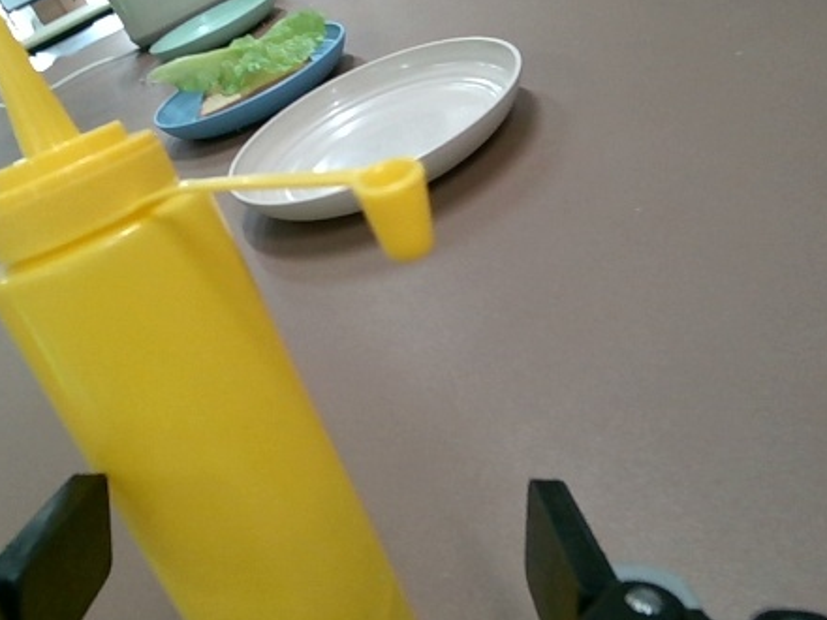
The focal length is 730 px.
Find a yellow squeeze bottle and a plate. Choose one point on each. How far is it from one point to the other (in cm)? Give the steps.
Yellow squeeze bottle: at (124, 294), depth ≈ 12.4 cm
Plate: at (425, 102), depth ≈ 49.2 cm
Offset in the image plane ≈ 12.5 cm
Depth offset = 49.2 − 12.4 = 36.8 cm
Straight-line distance = √(offset in the image plane² + depth offset²) = √(12.5² + 36.8²) = 38.9 cm
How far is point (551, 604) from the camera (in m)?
0.127
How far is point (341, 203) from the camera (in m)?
0.386
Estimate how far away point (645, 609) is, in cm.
10.2
